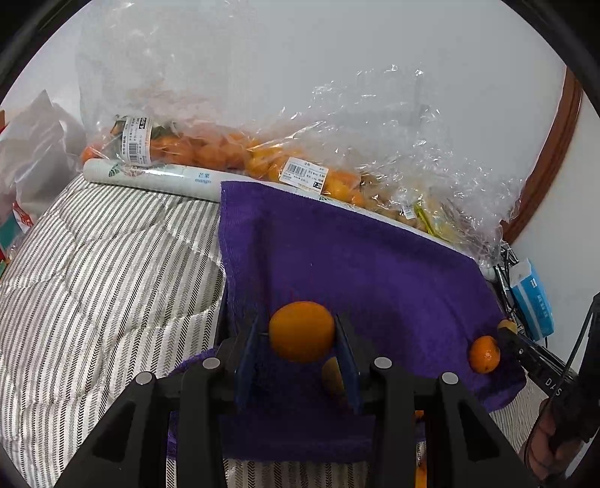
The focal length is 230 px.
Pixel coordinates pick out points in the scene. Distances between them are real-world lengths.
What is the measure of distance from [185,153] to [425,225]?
0.33 metres

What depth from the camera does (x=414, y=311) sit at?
0.686ft

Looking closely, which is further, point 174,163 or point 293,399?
point 174,163

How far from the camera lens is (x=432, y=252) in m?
0.26

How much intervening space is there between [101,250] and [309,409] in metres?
0.21

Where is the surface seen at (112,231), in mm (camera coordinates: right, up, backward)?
(-173, 27, -166)

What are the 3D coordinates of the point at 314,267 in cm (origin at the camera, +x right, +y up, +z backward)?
(1.6, -0.6, -20.4)

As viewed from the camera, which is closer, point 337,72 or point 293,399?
point 293,399

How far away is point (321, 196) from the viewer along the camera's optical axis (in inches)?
9.82

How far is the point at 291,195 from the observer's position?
216mm

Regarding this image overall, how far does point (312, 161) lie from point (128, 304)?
0.27 metres

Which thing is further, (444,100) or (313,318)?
(444,100)

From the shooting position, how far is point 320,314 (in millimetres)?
109

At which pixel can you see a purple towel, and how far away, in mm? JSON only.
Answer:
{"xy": [356, 262], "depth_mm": 228}

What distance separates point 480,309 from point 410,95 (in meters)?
0.30

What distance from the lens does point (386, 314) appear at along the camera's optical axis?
0.20 metres

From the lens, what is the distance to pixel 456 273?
0.879 feet

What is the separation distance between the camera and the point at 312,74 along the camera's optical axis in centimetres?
22.3
